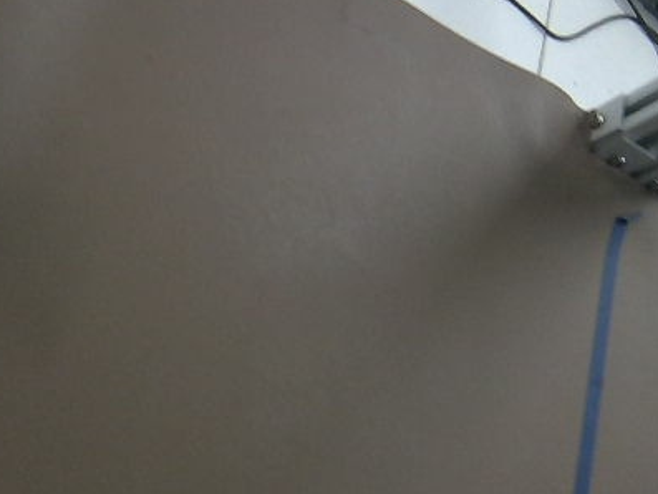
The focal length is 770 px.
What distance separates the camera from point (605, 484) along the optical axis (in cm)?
39.6

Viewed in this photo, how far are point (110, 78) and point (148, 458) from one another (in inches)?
6.32

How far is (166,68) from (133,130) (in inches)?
1.42

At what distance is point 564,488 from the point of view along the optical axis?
1.252 feet

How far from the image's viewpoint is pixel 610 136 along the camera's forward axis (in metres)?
0.454

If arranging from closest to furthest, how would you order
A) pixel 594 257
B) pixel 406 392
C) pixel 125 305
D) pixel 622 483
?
1. pixel 125 305
2. pixel 406 392
3. pixel 622 483
4. pixel 594 257

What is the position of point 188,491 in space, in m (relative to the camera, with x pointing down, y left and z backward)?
(0.093, 0.054, -0.289)

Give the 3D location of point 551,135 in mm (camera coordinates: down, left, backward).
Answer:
(-64, -127, -458)

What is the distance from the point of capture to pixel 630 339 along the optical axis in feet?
1.440

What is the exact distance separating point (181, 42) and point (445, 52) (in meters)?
0.157

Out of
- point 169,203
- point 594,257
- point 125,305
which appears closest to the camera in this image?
point 125,305

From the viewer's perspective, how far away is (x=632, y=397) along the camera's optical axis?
0.424 meters

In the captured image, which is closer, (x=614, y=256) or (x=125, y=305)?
(x=125, y=305)

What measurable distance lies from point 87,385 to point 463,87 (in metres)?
0.264

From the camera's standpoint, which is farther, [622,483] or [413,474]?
[622,483]

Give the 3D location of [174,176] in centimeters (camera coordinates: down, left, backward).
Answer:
(-3.0, 6.6, -32.9)

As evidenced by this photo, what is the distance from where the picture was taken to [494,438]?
14.56 inches

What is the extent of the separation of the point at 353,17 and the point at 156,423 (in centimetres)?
23.6

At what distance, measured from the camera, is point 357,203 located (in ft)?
1.226

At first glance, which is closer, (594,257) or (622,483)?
(622,483)

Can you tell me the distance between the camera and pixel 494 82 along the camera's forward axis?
1.471 ft

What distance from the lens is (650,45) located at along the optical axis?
733 millimetres

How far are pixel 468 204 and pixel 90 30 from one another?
205mm
